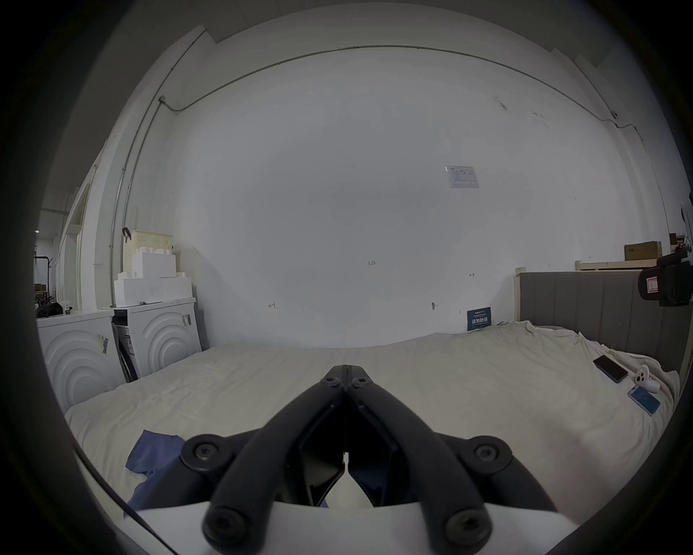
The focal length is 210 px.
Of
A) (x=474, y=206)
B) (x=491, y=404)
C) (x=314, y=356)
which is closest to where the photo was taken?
(x=491, y=404)

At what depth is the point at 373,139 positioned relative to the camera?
3.763 ft

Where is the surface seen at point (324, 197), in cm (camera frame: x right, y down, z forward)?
(-13.7, -49.3, 118.6)

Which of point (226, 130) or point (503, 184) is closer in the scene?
point (503, 184)

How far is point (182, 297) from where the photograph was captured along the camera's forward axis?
1.114 meters

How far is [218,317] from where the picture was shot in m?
1.283

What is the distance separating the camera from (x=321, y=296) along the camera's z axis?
119.4 cm

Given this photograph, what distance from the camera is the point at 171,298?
101.3 cm

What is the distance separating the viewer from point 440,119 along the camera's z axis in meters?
1.092

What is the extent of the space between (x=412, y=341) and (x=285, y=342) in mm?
773

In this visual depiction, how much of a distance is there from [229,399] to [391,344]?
829mm

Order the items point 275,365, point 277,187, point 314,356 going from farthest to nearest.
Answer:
point 277,187 → point 314,356 → point 275,365

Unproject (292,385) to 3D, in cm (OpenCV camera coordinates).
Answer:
(-20.1, 39.7, 67.5)

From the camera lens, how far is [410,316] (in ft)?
3.735

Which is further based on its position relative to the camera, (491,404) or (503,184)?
(503,184)

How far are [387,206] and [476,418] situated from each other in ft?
3.638

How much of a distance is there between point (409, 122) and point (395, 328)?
1.390m

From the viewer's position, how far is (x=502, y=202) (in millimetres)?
1062

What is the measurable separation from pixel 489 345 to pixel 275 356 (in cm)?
107.9

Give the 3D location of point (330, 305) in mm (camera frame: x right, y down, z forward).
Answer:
(-100, 161, 1189)

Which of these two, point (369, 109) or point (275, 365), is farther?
point (369, 109)

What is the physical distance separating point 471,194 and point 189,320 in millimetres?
2043

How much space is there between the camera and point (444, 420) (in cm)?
39.4
